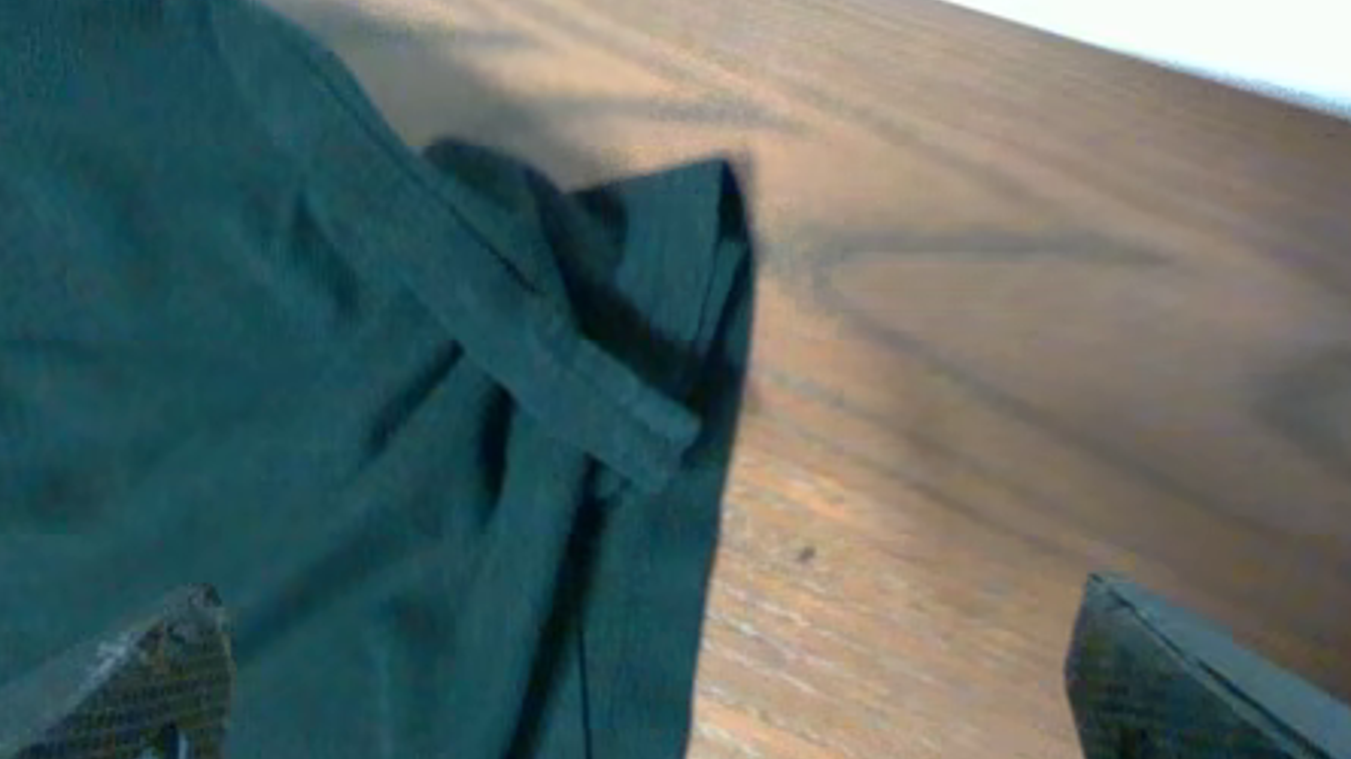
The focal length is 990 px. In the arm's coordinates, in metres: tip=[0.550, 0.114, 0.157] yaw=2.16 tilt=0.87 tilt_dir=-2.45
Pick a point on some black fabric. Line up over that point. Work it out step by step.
Black fabric: pixel (135, 338)
Going straight down, the gripper lands at: (720, 720)
Error right in the picture ≈ -0.175 m
Error up in the picture ≈ 0.105 m
Picture right, in the arm's axes = (cos(yaw), sin(yaw)) = (cos(2.16), sin(2.16)) = (-0.556, 0.831)
Picture up, in the arm's axes = (-sin(yaw), cos(yaw)) = (-0.831, -0.556)
Move = error right · picture right + error up · picture up = -0.175 · (-0.556, 0.831) + 0.105 · (-0.831, -0.556) = (0.010, -0.204) m
New position = tip + move = (0.550, 0.114) + (0.010, -0.204) = (0.560, -0.090) m
Distance to move = √(0.010² + (-0.204)²) = 0.204 m
Lined up to begin with (within 0.02 m)? 0.204 ≥ 0.02, so no
